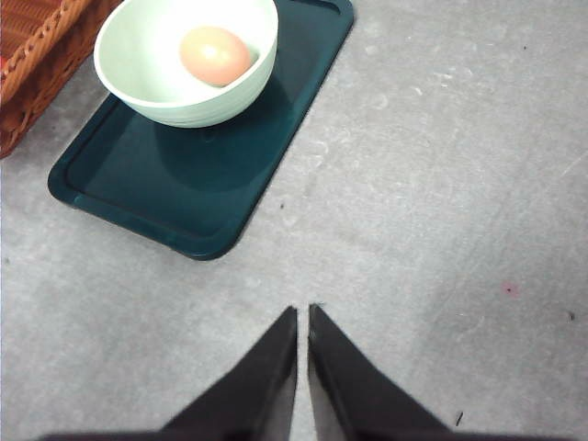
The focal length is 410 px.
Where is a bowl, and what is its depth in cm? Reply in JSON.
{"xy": [138, 63], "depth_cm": 32.6}
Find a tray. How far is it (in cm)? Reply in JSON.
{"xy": [185, 187], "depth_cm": 31.0}
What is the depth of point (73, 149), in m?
0.33
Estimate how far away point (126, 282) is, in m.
0.29
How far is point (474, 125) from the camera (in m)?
0.31
